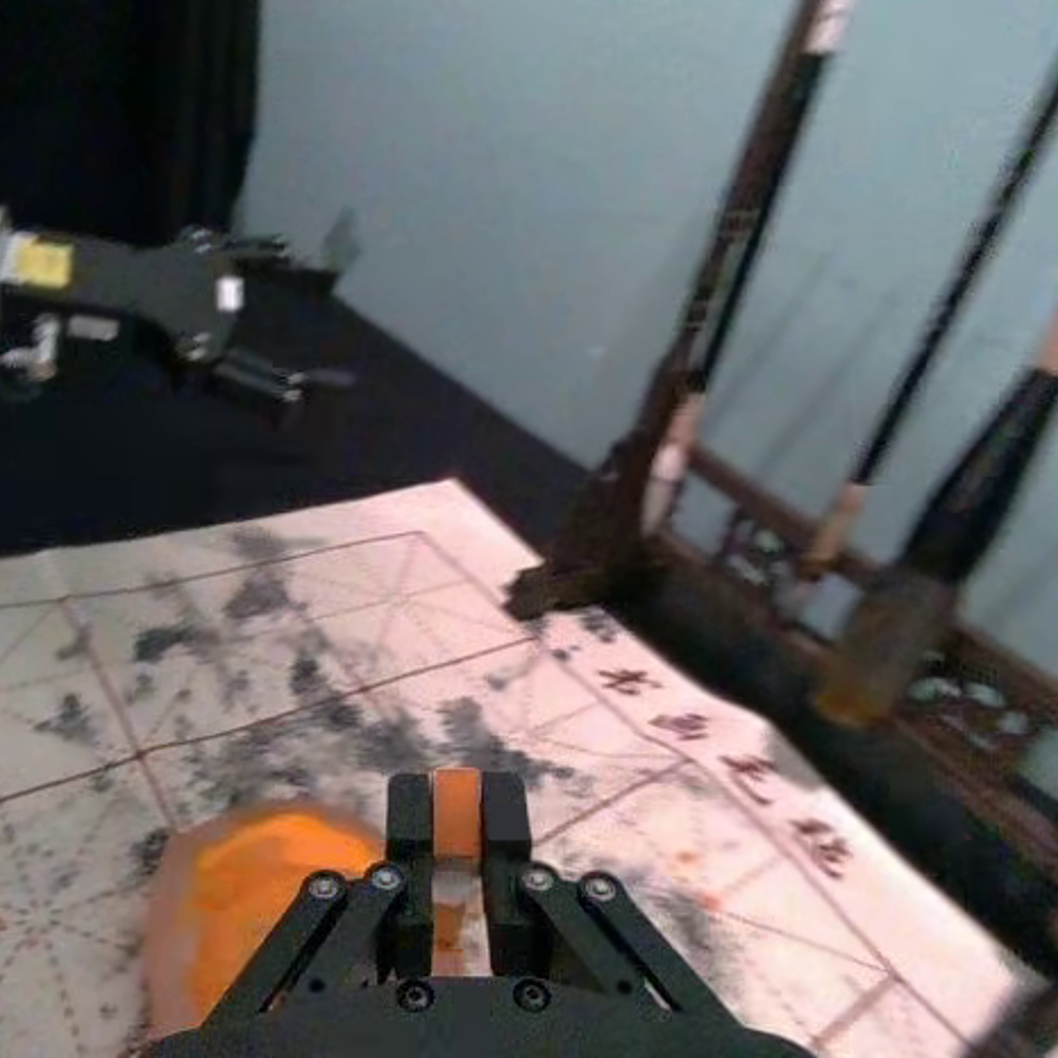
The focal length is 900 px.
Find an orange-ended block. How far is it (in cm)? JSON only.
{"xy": [455, 784], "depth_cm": 15.2}
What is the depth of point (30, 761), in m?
0.318
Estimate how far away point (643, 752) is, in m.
0.373
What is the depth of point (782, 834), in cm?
34.4
